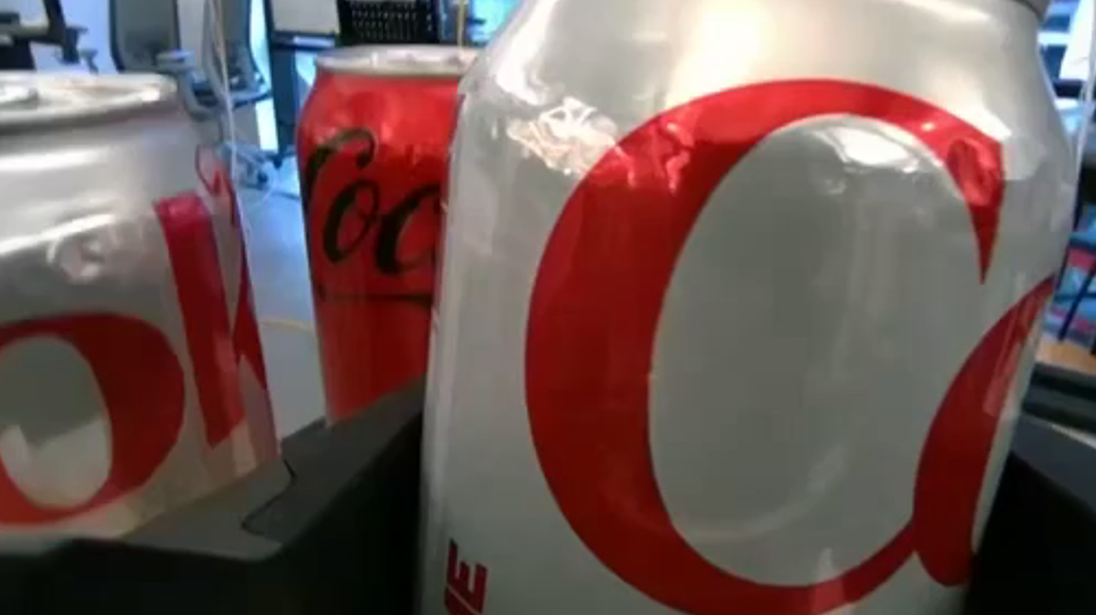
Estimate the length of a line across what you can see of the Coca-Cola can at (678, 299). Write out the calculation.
True size ~ 5.6 cm
Opposite edges: (443, 279), (1036, 331)
Apparent size = sqrt((1036 - 443)**2 + (331 - 279)**2) = 595 px
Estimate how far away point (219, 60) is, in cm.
395.7
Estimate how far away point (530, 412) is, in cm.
6.6
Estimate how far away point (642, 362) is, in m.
0.061
